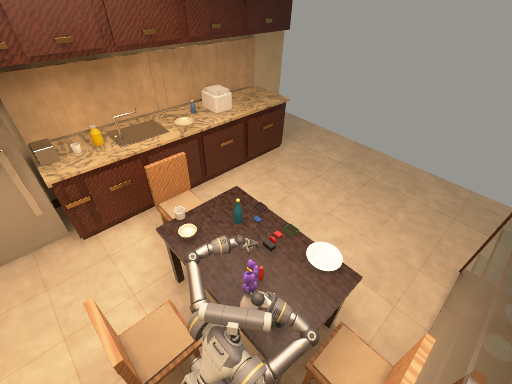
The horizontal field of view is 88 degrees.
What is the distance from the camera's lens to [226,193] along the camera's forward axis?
8.674ft

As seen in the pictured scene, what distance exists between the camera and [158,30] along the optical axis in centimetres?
259.3

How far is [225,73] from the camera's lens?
423.4cm

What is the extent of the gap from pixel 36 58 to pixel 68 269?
1997 millimetres

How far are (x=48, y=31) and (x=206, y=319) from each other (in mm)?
2434

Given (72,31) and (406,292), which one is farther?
(406,292)

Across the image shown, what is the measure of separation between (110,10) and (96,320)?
2412 mm

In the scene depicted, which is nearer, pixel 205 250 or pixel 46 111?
pixel 205 250

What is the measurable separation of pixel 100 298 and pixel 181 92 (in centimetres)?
282.5

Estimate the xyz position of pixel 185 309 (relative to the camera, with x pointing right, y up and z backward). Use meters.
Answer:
(-0.662, -1.103, -2.500)

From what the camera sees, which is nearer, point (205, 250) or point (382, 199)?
point (205, 250)

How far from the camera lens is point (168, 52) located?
3468mm

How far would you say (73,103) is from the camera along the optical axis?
3.018 m

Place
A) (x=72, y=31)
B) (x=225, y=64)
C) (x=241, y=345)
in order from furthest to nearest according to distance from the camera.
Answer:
1. (x=225, y=64)
2. (x=72, y=31)
3. (x=241, y=345)

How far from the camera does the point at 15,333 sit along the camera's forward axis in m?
2.286

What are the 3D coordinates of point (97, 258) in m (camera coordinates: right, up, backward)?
(-1.726, -0.724, -2.899)

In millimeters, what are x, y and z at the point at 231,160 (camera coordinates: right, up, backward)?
(-377, 485, -4101)

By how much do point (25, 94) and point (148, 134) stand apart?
47.04 inches

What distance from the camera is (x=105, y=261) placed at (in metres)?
2.874

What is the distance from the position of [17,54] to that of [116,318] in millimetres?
2291

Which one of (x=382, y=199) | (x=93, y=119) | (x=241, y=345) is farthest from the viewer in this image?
(x=382, y=199)

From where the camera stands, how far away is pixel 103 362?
7.029ft

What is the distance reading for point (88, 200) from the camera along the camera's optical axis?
2.795 metres
